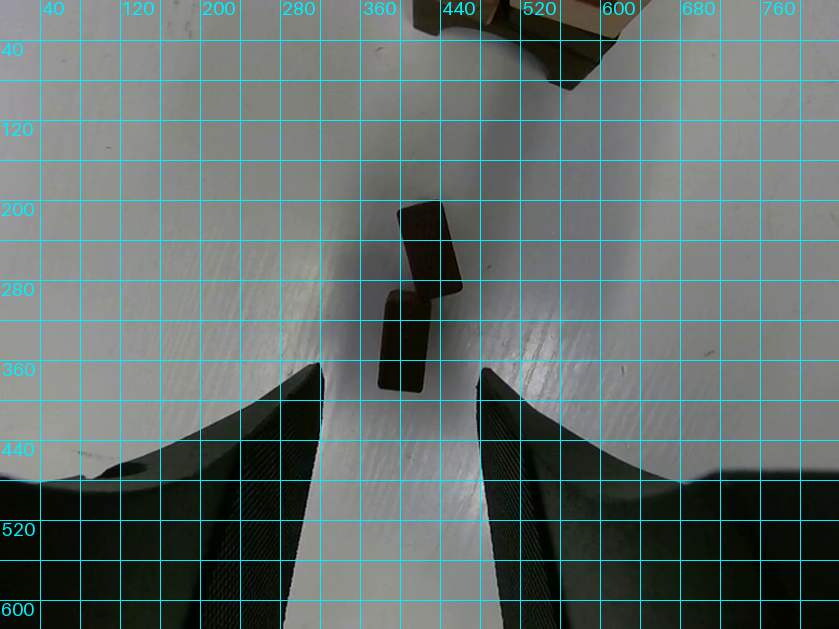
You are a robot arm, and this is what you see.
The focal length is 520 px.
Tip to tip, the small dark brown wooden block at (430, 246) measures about 1 in.
